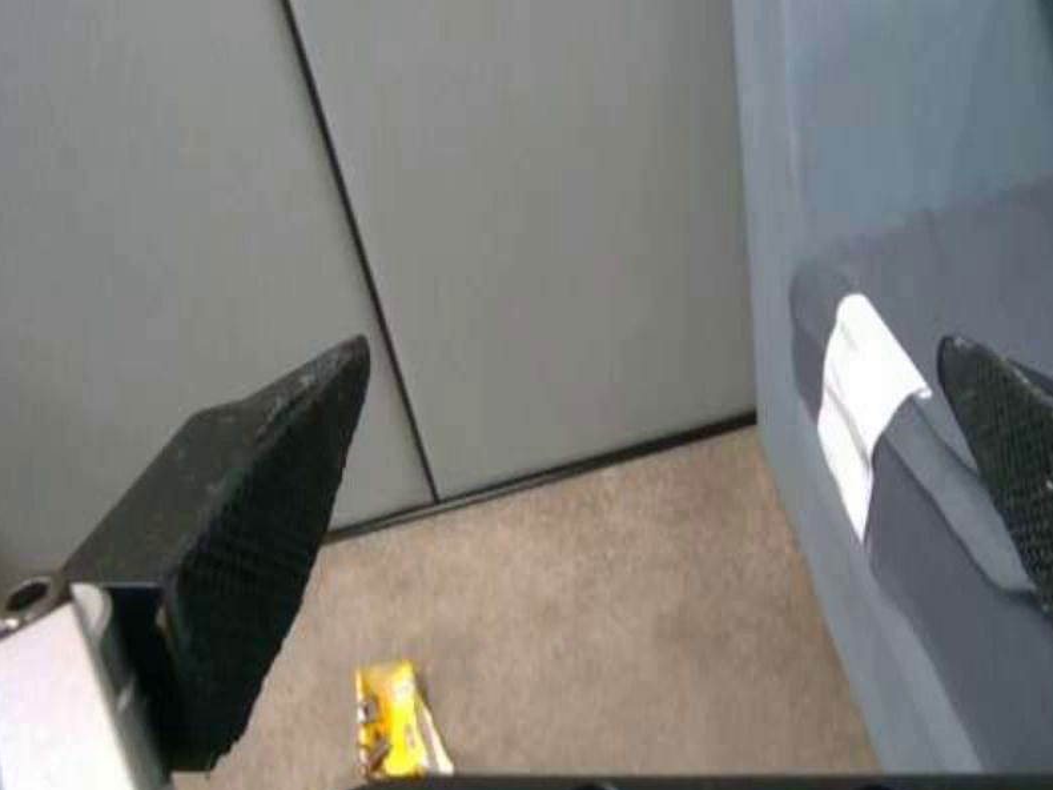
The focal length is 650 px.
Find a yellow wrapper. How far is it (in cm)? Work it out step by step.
Pixel: (400, 737)
Edges: (356, 723), (432, 716)
Size in the image = sqrt((432 - 356)^2 + (723 - 716)^2) = 76 px
True size: about 7.0 cm
Depth = focal length * true size / size in the image = 650 * 7.0 / 76 = 59.9 cm
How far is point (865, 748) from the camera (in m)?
0.55
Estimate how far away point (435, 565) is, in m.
0.77
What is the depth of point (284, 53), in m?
0.59
